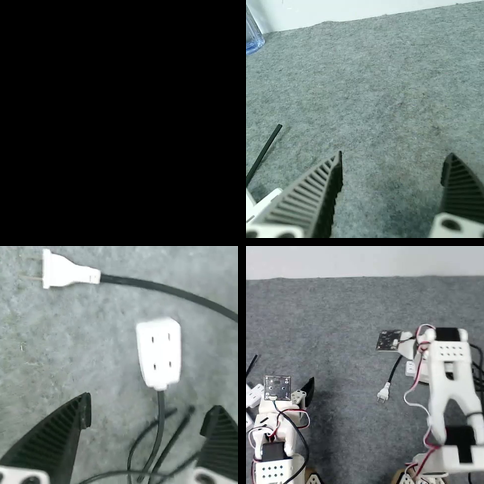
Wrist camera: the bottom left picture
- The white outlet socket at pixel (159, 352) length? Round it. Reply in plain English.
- I make the white outlet socket at pixel (159, 352) about 0.07 meters.
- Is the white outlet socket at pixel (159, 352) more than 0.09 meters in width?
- Nope.
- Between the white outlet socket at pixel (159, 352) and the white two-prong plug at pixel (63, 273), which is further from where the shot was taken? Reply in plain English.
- The white outlet socket is further away.
